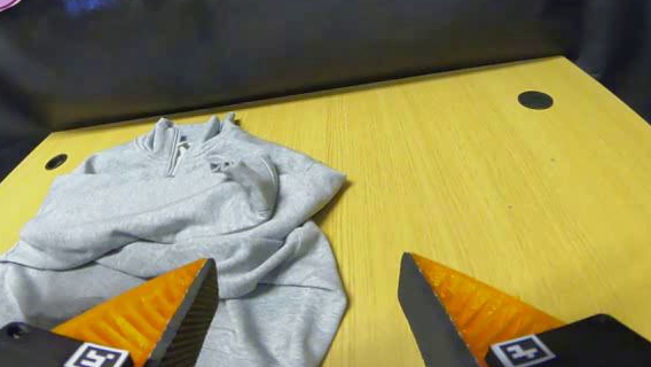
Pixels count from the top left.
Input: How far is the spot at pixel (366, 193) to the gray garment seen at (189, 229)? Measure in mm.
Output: Roughly 194 mm.
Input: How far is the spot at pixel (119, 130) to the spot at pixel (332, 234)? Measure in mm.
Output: Roughly 549 mm.
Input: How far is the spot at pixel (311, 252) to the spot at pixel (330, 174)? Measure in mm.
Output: Roughly 108 mm.
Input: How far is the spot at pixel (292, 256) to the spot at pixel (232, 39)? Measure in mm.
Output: Roughly 418 mm.
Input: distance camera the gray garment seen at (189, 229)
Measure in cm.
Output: Approximately 35.1 cm.
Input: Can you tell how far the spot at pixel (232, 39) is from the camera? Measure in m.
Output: Roughly 0.543 m.
